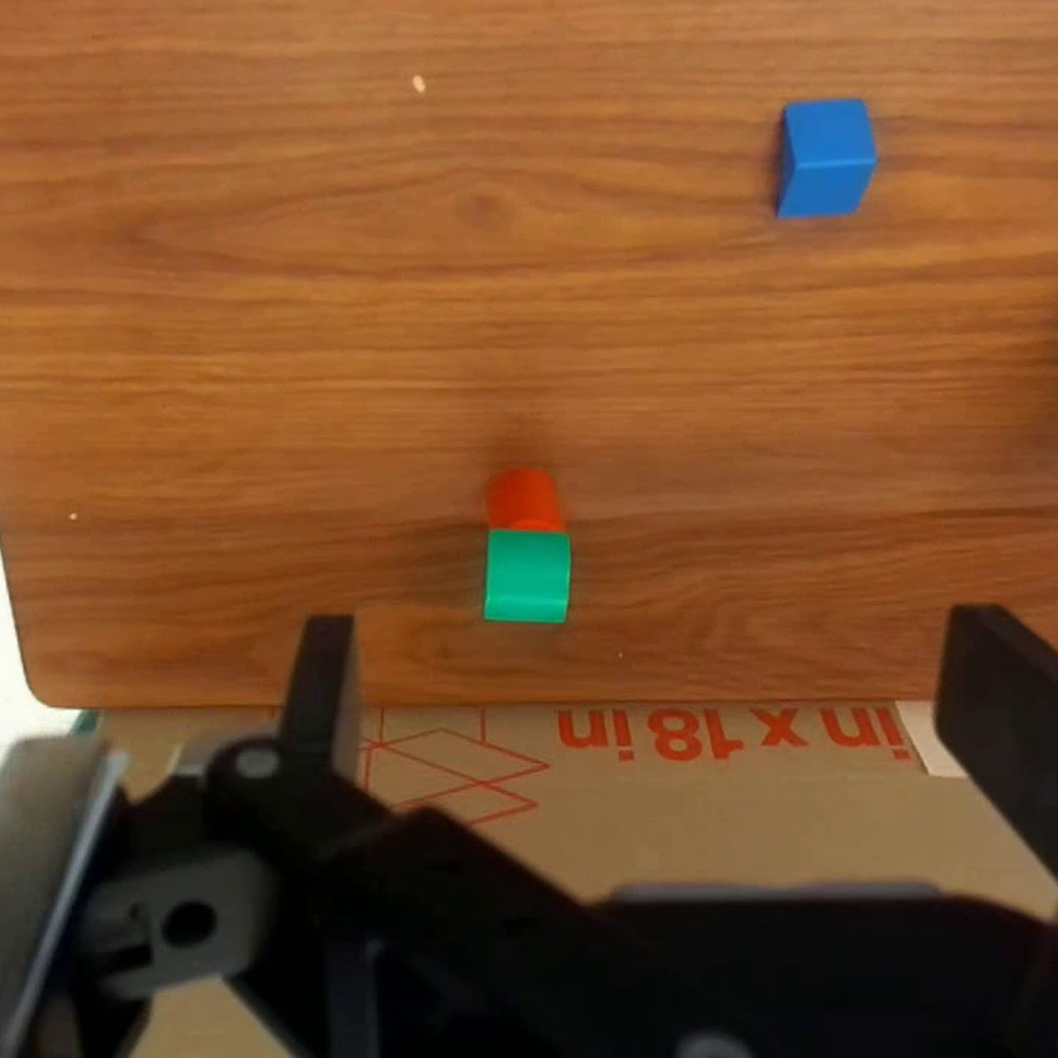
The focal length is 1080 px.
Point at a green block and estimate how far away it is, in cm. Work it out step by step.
Position in the image: (526, 556)
Edges: (525, 621), (530, 533)
Size in the image = √((530 − 525)² + (621 − 533)²) = 88 px
Physical size ≈ 3.2 cm
Distance from the camera = focal length × physical size ÷ size in the image = 1080 × 3.2 ÷ 88 = 39.3 cm
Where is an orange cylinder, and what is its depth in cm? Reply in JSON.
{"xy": [520, 497], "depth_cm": 42.7}
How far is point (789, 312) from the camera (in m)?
0.42
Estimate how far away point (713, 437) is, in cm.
44.4
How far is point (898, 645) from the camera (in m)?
0.48
